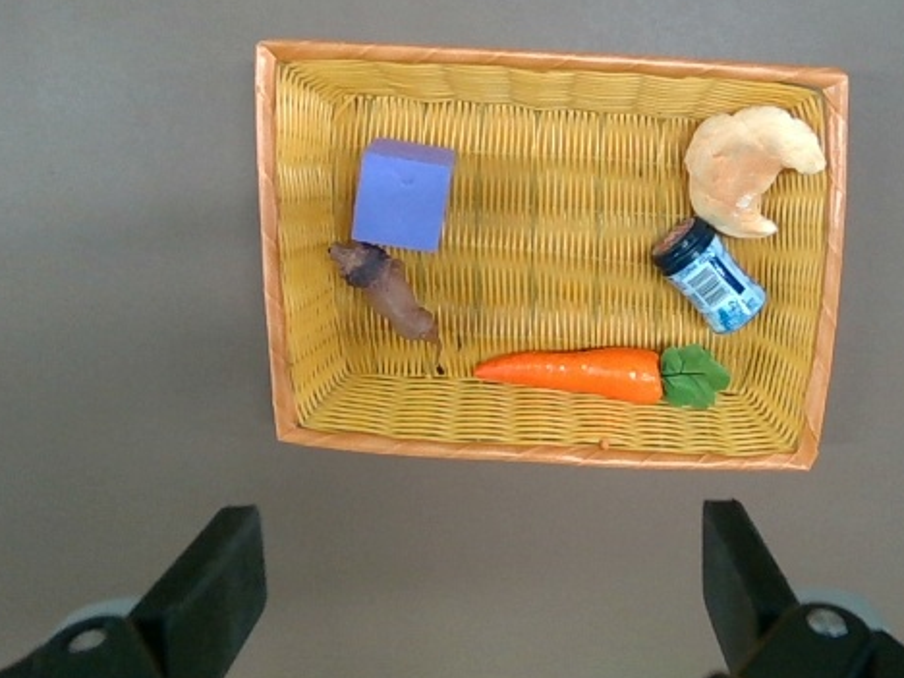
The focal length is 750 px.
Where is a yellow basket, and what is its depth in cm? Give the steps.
Position in the image: (572, 141)
Opposite edges: (263, 243), (838, 272)
Size in the image = √((838 - 263)² + (272 - 243)²) = 576 px
True size ≈ 39.5 cm
Distance from the camera = focal length · true size / size in the image = 750 · 39.5 / 576 = 51.4 cm
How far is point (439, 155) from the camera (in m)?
0.527
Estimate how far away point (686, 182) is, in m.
0.559
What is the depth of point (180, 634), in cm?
11.5
